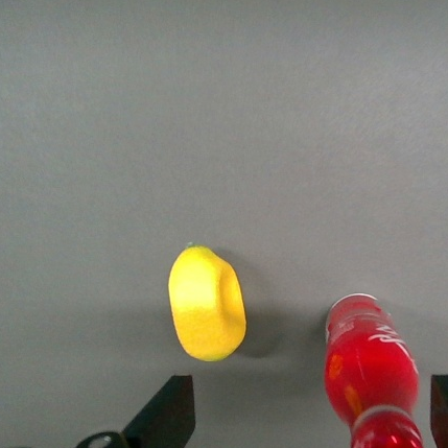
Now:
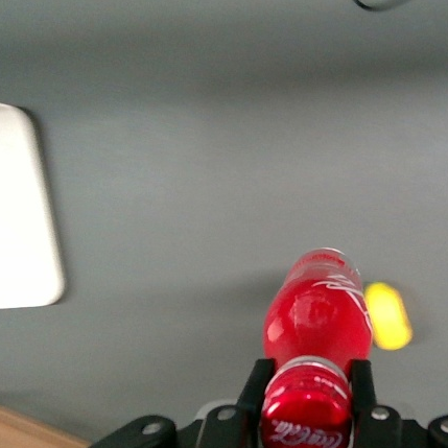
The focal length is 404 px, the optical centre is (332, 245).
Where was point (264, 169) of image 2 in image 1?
[31, 30]
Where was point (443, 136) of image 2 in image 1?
[332, 17]
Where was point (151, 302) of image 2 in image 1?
out of view
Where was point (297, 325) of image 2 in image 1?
moved
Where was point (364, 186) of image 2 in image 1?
[199, 81]
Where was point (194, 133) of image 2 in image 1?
out of view
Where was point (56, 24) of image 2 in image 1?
out of view
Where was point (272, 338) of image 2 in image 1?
moved
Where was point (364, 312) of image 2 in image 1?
moved
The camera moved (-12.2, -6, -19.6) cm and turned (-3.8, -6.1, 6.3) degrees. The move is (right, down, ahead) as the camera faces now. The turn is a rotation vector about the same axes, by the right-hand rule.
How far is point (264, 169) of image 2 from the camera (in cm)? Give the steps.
Same point in image 1: (31, 30)
Lens distortion: small
With the camera's turn undone = (31, 30) rotated by (3.8, 6.1, -6.3) degrees = (63, 43)
Disparity in x = 63 − 264 = -201 px
Pixels from centre = 63 − 332 = -269 px
Depth = (focal length × move right − pixels from centre × move ahead) / disparity = (404 × (-12.2) − (-269) × (-19.6)) / (-201) = (-4928.8 − 5272.4) / (-201) = -10201.2 / (-201) = 50.8 cm
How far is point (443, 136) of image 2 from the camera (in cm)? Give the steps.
Same point in image 1: (332, 17)
Lens distortion: small
With the camera's turn undone = (332, 17) rotated by (3.8, 6.1, -6.3) degrees = (348, -21)
Disparity in y = -21 − 136 = -157 px
Pixels from centre = -21 − 245 = -266 px
Depth = (focal length × move down − pixels from centre × move ahead) / disparity = (404 × (-6) − (-266) × (-19.6)) / (-157) = (-2424 − 5213.6) / (-157) = -7637.6 / (-157) = 48.6 cm
